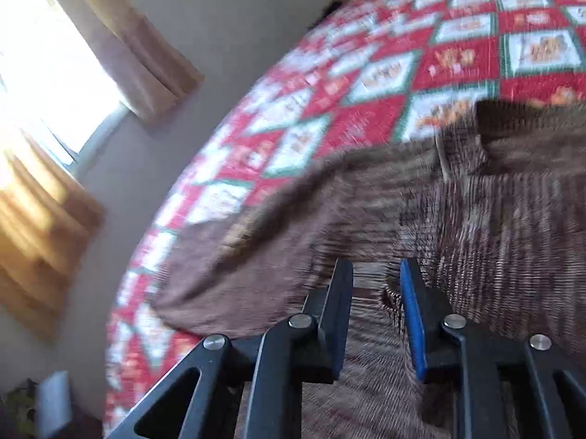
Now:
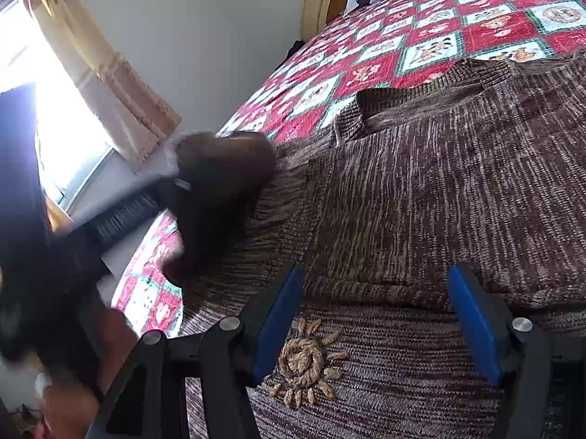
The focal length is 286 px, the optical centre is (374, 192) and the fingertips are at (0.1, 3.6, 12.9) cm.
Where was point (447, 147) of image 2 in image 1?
out of view
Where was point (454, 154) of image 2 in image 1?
out of view
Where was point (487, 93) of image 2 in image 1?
out of view
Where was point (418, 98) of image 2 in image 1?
[558, 131]
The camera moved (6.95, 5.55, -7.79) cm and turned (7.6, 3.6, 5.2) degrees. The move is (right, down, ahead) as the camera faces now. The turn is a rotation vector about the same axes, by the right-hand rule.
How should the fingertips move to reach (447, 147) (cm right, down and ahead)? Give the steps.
Match in image 1: out of view, so can't triangulate
Depth by eye ~ 17.3 cm
Right of the camera ~ 4.6 cm
Down from the camera ~ -2.9 cm
Offset = (right, down, depth) - fingertips = (4.6, -2.9, 17.3) - (0.1, 3.6, 12.9) = (4.5, -6.5, 4.4) cm
Between the fingers? no
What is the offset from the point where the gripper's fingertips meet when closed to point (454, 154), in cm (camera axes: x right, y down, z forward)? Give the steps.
Match in image 1: out of view, so can't triangulate
Depth by eye ~ 16.6 cm
Right of the camera ~ 4.8 cm
Down from the camera ~ -2.3 cm
Offset = (right, down, depth) - fingertips = (4.8, -2.3, 16.6) - (0.1, 3.6, 12.9) = (4.7, -5.9, 3.7) cm
Between the fingers? no
